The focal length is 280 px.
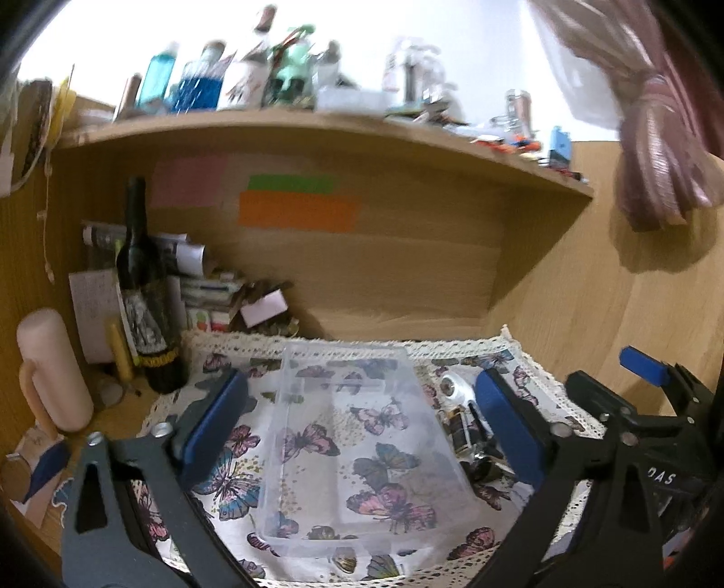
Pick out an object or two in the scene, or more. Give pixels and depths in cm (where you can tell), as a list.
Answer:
- pink cylinder (52,367)
- clear plastic organizer tray (362,447)
- wooden shelf (316,131): 23.9 cm
- butterfly-print cloth (226,488): 19.8 cm
- dark wine bottle (145,294): 25.9 cm

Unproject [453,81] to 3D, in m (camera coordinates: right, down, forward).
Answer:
(0.183, -0.422, 0.417)

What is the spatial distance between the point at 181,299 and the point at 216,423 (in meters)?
0.33

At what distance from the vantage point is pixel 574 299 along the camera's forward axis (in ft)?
1.14

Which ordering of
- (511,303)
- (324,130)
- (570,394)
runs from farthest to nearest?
(511,303) → (324,130) → (570,394)

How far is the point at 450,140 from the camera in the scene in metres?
0.24

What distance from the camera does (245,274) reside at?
0.47 metres

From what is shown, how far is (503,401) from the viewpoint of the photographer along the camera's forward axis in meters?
0.09

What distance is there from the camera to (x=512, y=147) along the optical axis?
259 mm

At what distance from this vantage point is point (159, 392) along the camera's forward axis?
301mm

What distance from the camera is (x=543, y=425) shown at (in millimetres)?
66

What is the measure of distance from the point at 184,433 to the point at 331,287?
1.469 feet

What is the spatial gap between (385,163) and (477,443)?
0.45 m

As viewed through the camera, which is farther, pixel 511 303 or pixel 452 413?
pixel 511 303

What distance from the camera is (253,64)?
0.20 metres

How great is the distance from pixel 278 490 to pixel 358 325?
36.2 centimetres

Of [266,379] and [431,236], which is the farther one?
[431,236]

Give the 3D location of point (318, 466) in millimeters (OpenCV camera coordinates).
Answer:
(-46, 187, 253)
